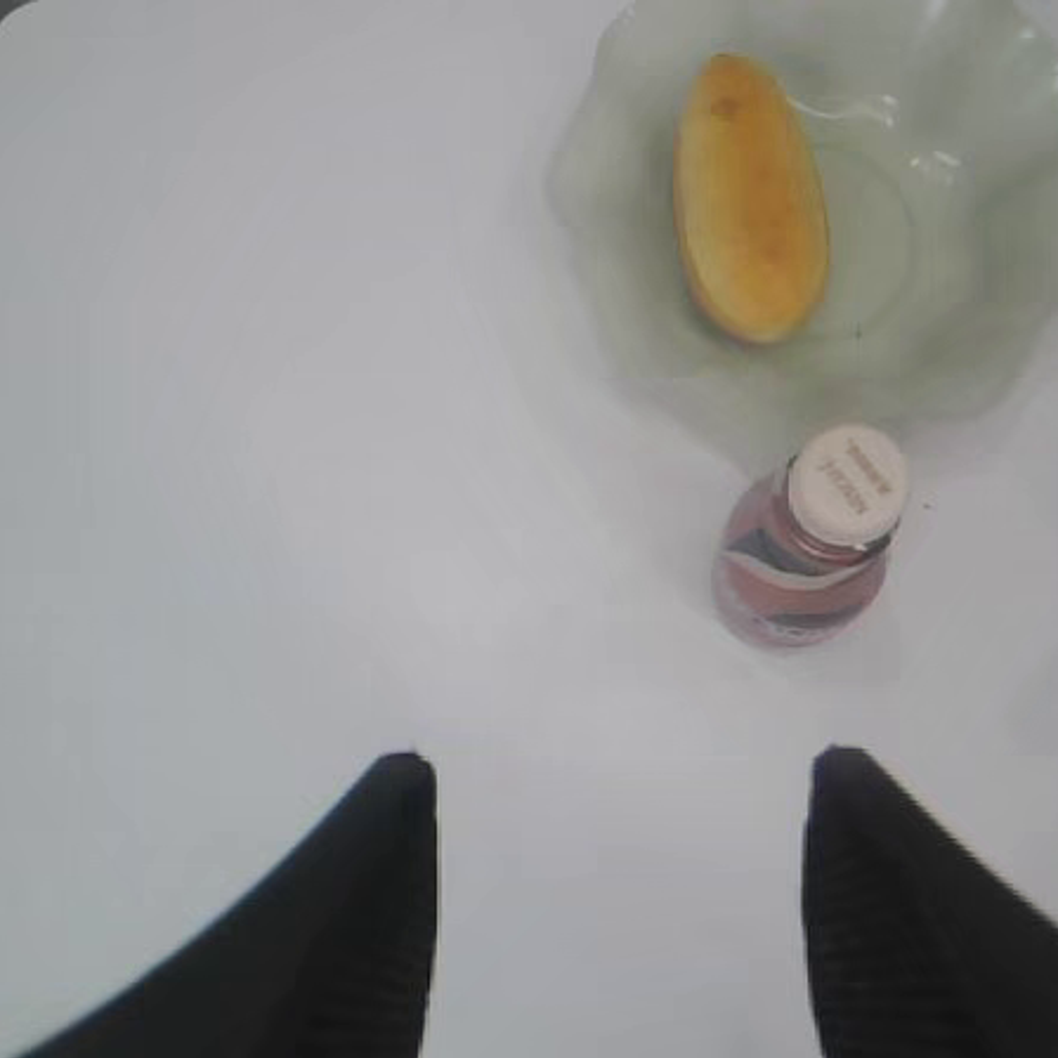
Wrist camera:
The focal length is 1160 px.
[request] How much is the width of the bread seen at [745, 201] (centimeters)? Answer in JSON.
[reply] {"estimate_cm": 5.9}
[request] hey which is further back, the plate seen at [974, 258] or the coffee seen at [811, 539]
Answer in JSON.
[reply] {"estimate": "plate"}
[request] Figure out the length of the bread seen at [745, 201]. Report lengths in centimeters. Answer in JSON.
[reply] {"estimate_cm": 11.7}
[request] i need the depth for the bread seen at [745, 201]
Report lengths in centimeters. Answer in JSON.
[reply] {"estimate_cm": 44.5}
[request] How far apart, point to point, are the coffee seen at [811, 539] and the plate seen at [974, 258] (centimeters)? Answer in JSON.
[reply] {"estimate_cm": 22.5}
